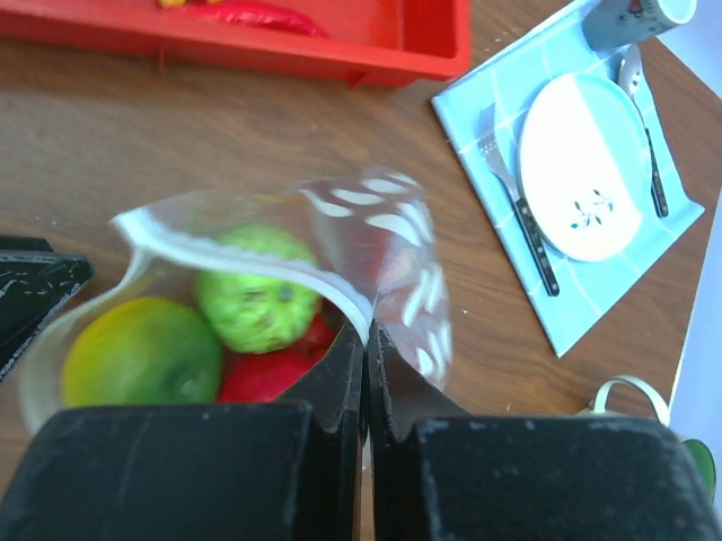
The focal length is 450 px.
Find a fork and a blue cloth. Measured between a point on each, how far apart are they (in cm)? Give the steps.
Fork: at (487, 141), depth ≈ 44.0 cm
Blue cloth: at (555, 50), depth ≈ 47.8 cm
Gap in the image plane ≈ 14.1 cm
Depth gap = 47.8 − 44.0 = 3.8 cm
Total distance = √(gap in the image plane² + depth gap²) = √(14.1² + 3.8²) = 14.6 cm
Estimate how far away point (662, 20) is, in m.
0.429
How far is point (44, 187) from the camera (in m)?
0.293
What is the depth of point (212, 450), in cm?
3.1
